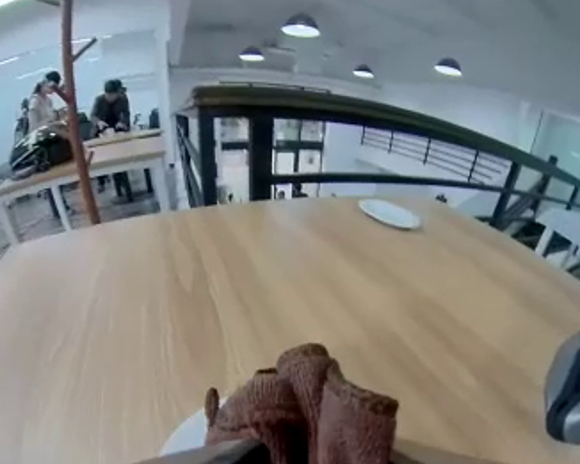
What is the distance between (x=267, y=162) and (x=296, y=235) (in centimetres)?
34.8

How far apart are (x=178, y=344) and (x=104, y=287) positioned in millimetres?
170

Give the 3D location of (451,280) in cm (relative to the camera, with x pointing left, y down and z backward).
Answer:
(-26.4, 6.8, -39.5)

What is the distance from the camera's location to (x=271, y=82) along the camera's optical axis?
5.311 meters

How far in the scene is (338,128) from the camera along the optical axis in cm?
609.0

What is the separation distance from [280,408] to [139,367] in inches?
8.04

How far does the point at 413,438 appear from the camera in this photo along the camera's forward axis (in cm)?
16.2

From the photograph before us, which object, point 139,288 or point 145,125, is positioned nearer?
point 139,288

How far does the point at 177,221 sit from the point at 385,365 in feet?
1.534

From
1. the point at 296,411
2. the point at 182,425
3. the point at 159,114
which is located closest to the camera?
the point at 296,411

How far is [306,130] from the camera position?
5981 millimetres

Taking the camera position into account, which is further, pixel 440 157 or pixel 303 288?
pixel 440 157

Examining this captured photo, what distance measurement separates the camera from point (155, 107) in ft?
14.355

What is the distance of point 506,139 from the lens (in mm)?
4008

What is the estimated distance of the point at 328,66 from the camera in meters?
5.449

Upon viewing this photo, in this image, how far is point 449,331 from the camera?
0.284 metres

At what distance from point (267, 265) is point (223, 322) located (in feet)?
0.431

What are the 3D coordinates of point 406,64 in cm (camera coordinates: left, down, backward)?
(-241.3, -376.1, -543.1)

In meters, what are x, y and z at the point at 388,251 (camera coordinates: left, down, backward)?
(-0.176, 0.030, -0.464)

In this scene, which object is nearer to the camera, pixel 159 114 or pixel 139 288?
pixel 139 288

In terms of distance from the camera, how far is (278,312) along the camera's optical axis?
0.993 ft

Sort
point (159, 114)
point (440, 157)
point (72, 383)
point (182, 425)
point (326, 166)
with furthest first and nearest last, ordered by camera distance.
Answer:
point (326, 166), point (440, 157), point (159, 114), point (72, 383), point (182, 425)

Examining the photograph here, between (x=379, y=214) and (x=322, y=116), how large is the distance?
0.980ft
